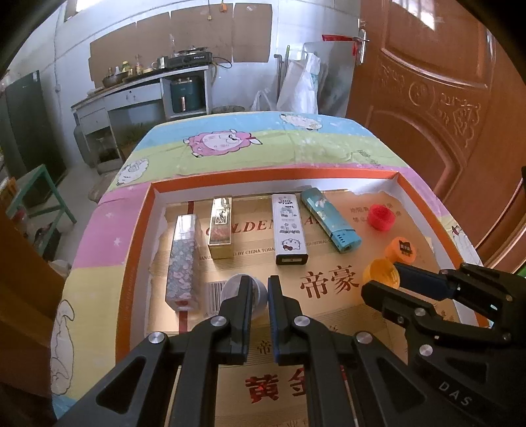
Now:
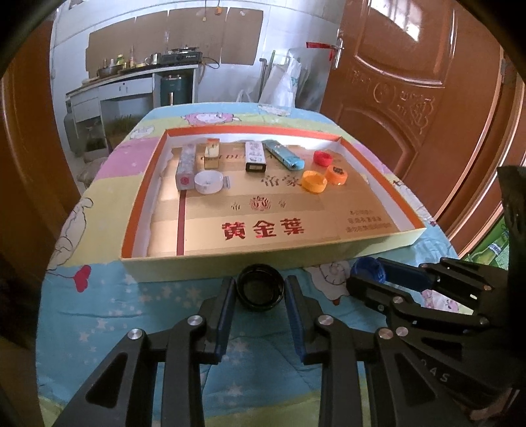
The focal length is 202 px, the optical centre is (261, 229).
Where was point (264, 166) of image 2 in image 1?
[304, 257]
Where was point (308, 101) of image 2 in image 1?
[331, 99]
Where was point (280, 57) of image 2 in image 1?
[296, 53]
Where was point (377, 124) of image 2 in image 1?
[415, 131]
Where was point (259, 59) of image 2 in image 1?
[273, 55]
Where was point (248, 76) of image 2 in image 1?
[264, 74]
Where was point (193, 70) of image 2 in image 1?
[203, 71]
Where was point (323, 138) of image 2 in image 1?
[376, 177]
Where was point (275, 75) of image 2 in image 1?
[294, 72]
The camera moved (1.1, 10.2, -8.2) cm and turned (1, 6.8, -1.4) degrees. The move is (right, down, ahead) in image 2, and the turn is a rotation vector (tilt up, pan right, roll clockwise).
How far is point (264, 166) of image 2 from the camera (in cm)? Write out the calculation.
Same point in image 1: (304, 257)
Lens distortion: small
Without the rotation = (304, 257) rotated by (-1, -6.8, 1.4) degrees = (279, 261)
Shift in y = 261 − 166 = 95 px
Pixels from centre = 261 − 229 = 32 px
Depth = (focal length × move down − pixels from centre × move ahead) ÷ shift = (202 × 10.2 − 32 × (-8.2)) ÷ 95 = (2060.4 − (-262.4)) ÷ 95 = 2322.8 ÷ 95 = 24.5 cm
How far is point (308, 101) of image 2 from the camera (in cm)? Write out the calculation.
Same point in image 1: (331, 99)
Lens distortion: too large to triangulate
Estimated depth ≈ 135.6 cm
